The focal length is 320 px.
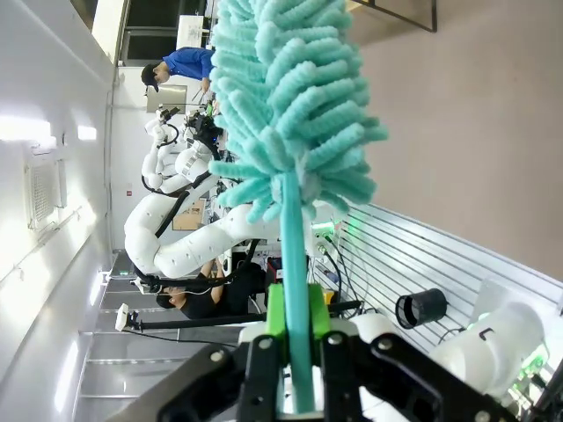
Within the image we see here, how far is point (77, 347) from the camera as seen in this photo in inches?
115.39

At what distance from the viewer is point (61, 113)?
2.770m

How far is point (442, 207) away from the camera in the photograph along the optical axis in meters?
0.504

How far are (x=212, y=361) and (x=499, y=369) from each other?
1.531ft

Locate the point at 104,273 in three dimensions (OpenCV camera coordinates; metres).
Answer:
(-3.024, 0.960, 4.753)

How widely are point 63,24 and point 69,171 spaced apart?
177.6cm

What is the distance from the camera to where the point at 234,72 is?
14.0 cm

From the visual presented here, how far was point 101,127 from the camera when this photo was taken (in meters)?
4.670

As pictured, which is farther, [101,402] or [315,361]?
[101,402]

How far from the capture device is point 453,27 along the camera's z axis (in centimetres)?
42.9

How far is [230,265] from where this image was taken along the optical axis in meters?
2.516

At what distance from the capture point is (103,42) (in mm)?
4514

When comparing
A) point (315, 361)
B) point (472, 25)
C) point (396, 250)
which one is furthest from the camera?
point (396, 250)

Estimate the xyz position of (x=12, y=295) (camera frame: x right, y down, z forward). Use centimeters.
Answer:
(-196.9, 57.3, 165.8)

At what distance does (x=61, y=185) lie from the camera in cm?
287.1

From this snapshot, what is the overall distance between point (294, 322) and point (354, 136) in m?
0.080

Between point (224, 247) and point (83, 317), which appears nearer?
point (224, 247)

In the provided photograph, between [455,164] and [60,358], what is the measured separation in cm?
350.6

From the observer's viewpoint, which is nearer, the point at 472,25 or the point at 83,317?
the point at 472,25

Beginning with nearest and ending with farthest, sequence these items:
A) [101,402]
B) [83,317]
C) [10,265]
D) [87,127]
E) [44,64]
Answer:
[10,265]
[44,64]
[101,402]
[83,317]
[87,127]

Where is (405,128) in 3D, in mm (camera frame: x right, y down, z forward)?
(249, -179, 587)

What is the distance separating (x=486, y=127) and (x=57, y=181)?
3670mm

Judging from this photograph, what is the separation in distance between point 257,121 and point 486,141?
434 millimetres
